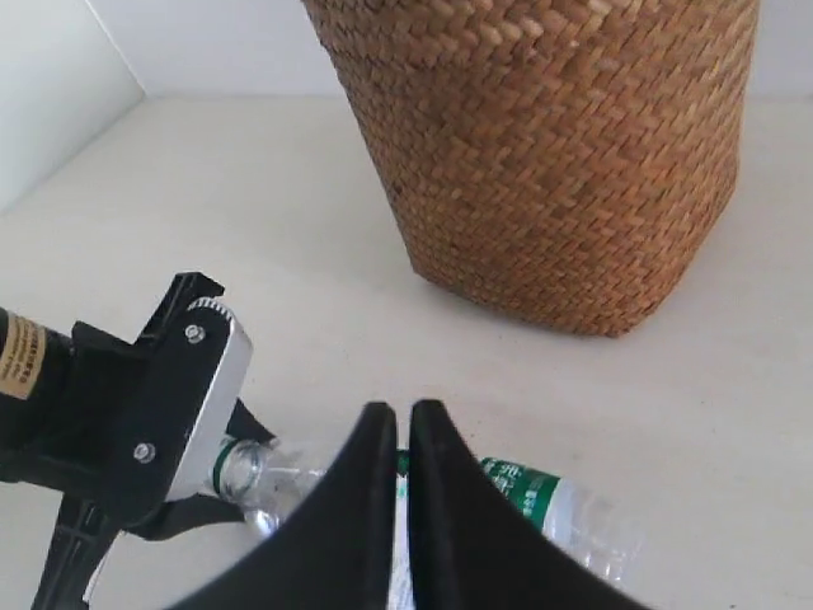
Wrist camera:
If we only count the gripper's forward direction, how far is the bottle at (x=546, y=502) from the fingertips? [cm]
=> 10.4
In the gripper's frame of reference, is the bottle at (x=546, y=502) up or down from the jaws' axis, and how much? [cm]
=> down 10.1
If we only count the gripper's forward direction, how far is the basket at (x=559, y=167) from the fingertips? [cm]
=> 17.3
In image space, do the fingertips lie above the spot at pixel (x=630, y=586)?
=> yes
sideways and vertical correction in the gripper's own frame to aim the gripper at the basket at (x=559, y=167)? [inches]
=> right 2.8, then up 0.8
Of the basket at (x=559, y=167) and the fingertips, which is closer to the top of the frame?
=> the basket at (x=559, y=167)
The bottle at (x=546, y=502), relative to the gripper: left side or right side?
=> right
